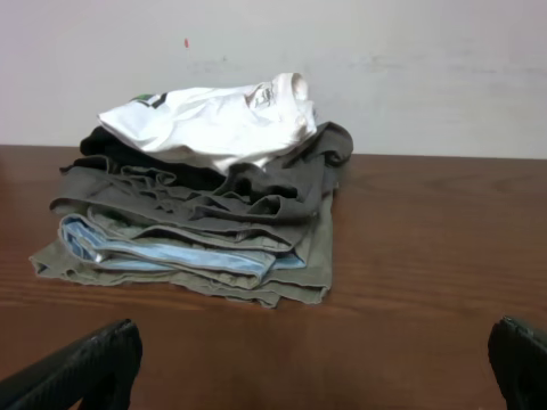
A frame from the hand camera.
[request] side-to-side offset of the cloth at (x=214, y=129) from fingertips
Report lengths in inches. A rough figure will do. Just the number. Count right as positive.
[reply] -4
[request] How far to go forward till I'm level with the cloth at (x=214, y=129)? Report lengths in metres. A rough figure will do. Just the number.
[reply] 0.29
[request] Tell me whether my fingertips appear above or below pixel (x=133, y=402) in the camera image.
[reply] above
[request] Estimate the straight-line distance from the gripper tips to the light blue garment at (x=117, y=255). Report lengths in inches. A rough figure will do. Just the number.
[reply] 12
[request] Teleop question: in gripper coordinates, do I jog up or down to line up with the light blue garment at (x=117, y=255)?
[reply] down
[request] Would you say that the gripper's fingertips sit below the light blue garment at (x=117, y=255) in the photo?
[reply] yes
